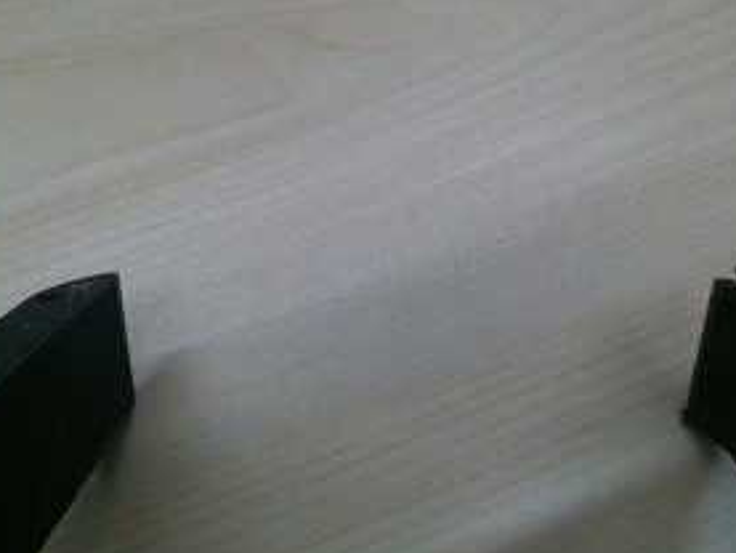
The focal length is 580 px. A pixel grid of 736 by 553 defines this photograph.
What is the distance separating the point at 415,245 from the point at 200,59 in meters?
0.067

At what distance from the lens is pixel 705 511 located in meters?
0.089

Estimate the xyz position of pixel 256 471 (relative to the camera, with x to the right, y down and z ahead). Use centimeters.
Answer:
(-1.8, 3.1, 9.0)

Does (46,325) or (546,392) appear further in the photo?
(546,392)

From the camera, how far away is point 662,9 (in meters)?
0.138

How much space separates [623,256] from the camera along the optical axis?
4.26 inches

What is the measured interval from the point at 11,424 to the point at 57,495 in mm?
14

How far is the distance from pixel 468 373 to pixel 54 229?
0.270ft

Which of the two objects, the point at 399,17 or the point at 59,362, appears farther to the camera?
the point at 399,17

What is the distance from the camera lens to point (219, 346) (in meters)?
0.099

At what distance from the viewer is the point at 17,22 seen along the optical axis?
13.3 cm

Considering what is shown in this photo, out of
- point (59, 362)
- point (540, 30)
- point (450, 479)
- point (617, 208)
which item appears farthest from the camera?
point (540, 30)

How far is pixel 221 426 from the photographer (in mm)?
93

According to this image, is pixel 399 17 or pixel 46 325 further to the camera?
pixel 399 17

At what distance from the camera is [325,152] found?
118mm

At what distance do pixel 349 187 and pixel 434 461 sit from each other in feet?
0.177

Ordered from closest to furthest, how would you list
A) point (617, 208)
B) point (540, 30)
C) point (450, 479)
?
point (450, 479) < point (617, 208) < point (540, 30)

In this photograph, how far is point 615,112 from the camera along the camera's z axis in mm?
124

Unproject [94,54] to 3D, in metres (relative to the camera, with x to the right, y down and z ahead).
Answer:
(-0.063, -0.051, 0.129)

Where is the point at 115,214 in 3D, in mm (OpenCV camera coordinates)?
(-49, -12, 111)

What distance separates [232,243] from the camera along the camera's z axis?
0.108 meters

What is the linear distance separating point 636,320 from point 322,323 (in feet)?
0.182
